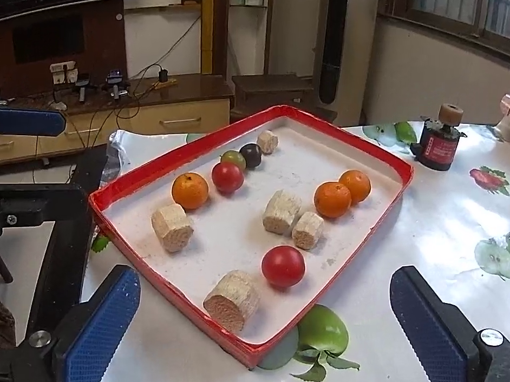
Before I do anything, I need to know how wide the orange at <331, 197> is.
Approximately 37 millimeters
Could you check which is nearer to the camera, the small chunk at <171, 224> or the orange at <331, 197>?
The small chunk
